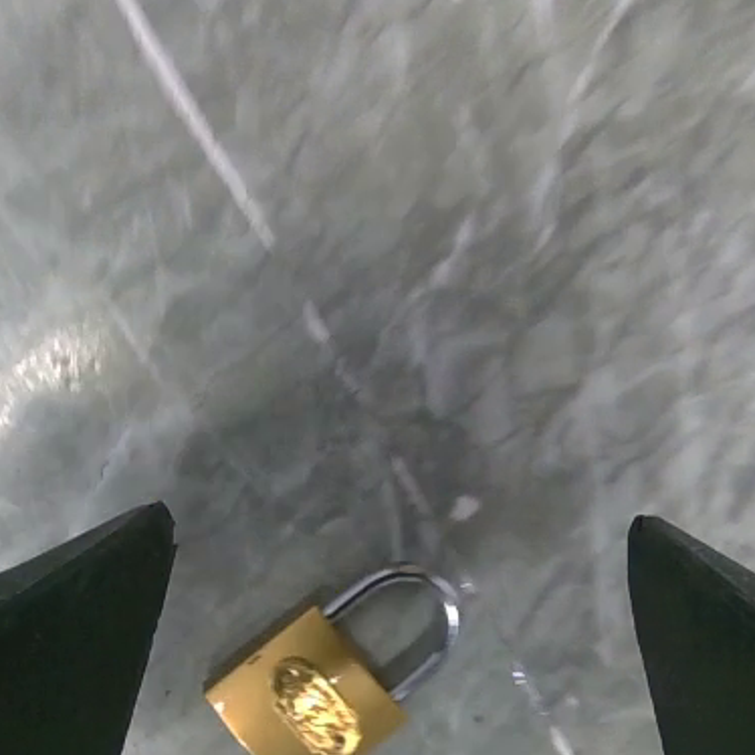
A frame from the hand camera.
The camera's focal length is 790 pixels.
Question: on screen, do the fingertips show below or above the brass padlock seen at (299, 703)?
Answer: above

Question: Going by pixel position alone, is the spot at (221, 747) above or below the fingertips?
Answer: below

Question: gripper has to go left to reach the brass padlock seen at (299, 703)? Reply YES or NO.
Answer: YES

